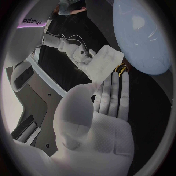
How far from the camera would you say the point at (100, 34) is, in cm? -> Approximately 77.9 centimeters.
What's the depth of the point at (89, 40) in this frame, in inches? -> 33.8 inches from the camera.
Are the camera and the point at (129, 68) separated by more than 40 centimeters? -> No.
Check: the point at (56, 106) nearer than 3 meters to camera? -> Yes.
